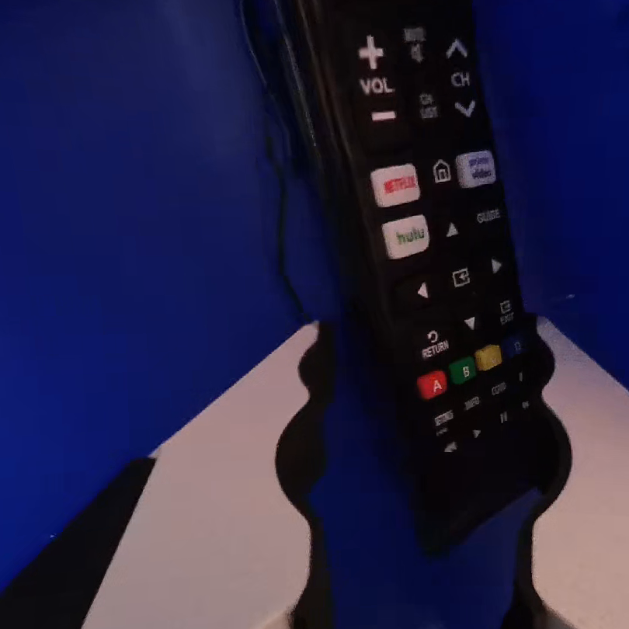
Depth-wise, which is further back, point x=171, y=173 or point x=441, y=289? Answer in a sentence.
Between point x=171, y=173 and point x=441, y=289, the greater distance from the camera belongs to point x=171, y=173.
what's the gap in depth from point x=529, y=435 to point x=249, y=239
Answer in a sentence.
The camera's distance to point x=249, y=239 is greater than its distance to point x=529, y=435 by 0.021 metres.
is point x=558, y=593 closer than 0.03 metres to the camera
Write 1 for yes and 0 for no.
0
